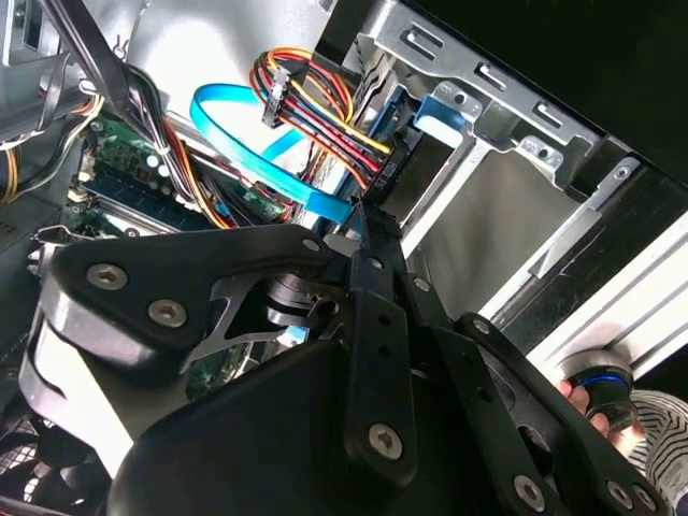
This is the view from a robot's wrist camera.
Compare the depth of the spot at (484, 228) and the spot at (100, 291); which is closer to the camera?

spot at (100, 291)

Please tell me the depth of the spot at (599, 98) as seen from the camera. Measure in millimetres. Roughly is fine. Leave out the unit.

121

distance camera the spot at (216, 167)
Measure in millimetres. Roughly is fine. Leave out the unit.

258

Between the spot at (646, 76) and the spot at (75, 258), which is nearer the lens?

spot at (75, 258)

need distance the spot at (75, 258) to the spot at (459, 128)
Measure in millimetres. Roughly is fine. Leave out the unit.

115

what is distance between the spot at (646, 76) and the spot at (216, 167)
Measure in millimetres. Roughly is fine. Leave out the unit.

214

